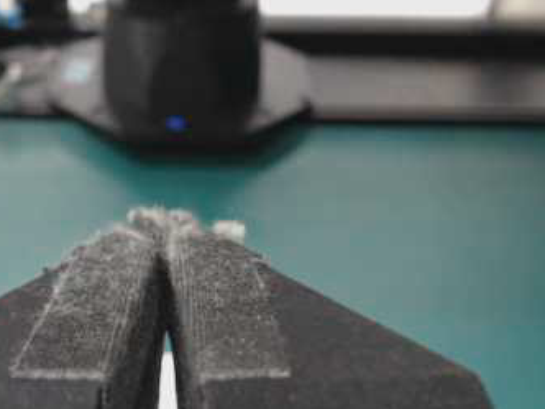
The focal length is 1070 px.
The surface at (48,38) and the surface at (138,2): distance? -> ~17.3 cm
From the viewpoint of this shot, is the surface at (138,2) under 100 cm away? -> yes
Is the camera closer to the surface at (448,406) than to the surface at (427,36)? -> yes
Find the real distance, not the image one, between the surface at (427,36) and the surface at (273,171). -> ~23.5 cm
